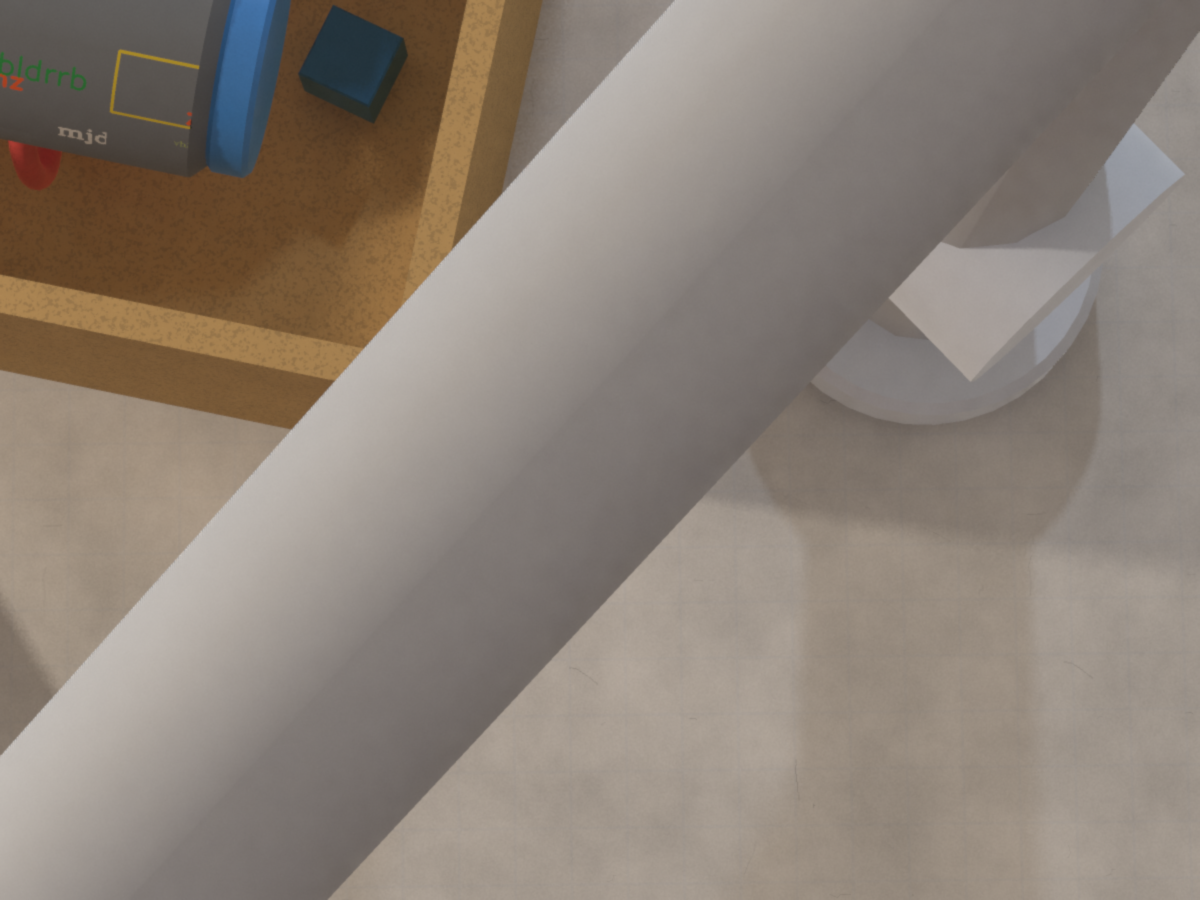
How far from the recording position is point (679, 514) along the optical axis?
2.540 feet

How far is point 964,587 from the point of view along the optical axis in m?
1.352

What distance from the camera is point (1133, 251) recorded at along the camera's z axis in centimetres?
136.8

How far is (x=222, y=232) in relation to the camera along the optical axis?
1.368m

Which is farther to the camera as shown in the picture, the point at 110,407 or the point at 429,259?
the point at 110,407

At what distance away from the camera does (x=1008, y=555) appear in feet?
4.440

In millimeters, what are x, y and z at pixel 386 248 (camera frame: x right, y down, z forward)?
(-83, -78, 1367)

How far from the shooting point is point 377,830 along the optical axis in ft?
2.595

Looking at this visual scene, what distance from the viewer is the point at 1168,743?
4.409 ft

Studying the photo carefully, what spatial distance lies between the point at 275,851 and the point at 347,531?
75 millimetres

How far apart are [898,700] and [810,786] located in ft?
0.154

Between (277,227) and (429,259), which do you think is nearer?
(429,259)

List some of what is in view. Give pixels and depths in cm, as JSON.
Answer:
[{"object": "cube", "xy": [353, 64], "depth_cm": 134.5}]

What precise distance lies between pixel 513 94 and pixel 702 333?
605 mm

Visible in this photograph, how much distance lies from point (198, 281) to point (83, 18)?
20.6cm

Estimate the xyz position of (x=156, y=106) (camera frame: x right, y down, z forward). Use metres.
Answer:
(-0.149, -0.115, 1.184)

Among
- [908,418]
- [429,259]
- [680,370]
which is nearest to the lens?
[680,370]

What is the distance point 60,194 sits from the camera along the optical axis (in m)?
1.370
